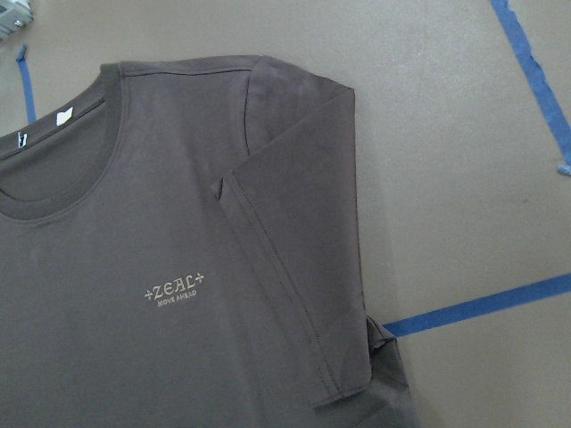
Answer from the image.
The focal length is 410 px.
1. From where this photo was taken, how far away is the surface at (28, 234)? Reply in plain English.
The camera is 38.1 cm from the surface at (28, 234).
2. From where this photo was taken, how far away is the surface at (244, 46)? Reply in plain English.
The camera is 33.4 cm from the surface at (244, 46).
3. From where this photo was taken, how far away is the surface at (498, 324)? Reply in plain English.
The camera is 24.7 cm from the surface at (498, 324).
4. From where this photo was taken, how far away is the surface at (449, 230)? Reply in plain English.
The camera is 26.3 cm from the surface at (449, 230).
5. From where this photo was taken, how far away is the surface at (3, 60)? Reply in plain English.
The camera is 42.6 cm from the surface at (3, 60).
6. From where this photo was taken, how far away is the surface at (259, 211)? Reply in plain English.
The camera is 30.4 cm from the surface at (259, 211).
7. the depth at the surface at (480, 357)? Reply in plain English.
It's 24.7 cm away.
